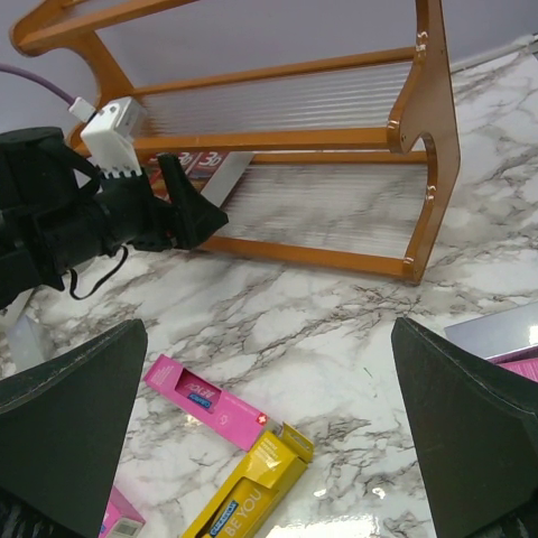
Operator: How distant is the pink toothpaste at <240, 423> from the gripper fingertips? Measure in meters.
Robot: 0.284
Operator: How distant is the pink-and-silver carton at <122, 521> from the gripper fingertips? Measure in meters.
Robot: 0.349
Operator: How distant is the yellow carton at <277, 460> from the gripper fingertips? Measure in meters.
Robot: 0.260
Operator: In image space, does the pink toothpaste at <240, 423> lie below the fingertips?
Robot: yes
